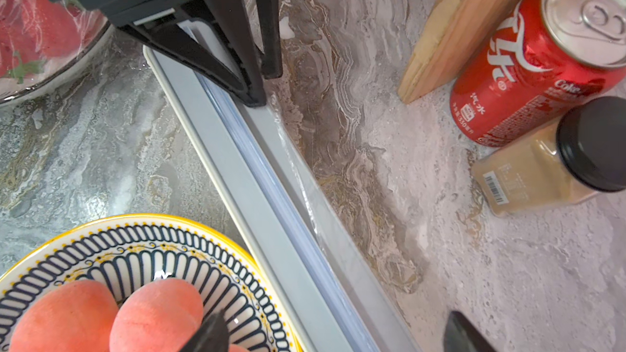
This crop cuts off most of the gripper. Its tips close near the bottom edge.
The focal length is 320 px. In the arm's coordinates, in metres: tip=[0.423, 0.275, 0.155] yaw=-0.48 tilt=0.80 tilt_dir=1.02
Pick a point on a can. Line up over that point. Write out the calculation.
Can: pixel (572, 37)
Spot straight below the gripper: (322, 302)
Gap right in the picture: about 0.116 m
Gap up in the picture: about 0.117 m
Picture right, in the arm's axes = (cos(yaw), sin(yaw)) = (cos(-0.48), sin(-0.48)) = (0.887, -0.462)
Picture up, in the arm's axes = (-sin(yaw), cos(yaw)) = (0.462, 0.887)
Move = gap right * picture right + gap up * picture up = 0.116 * (0.887, -0.462) + 0.117 * (0.462, 0.887) = (0.157, 0.050) m
New position = tip + move = (0.423, 0.275) + (0.157, 0.050) = (0.580, 0.325) m
Distance to move = sqrt(0.157^2 + 0.050^2) = 0.165 m
Lined up before the move (within 0.02 m)? 0.165 >= 0.02, so no
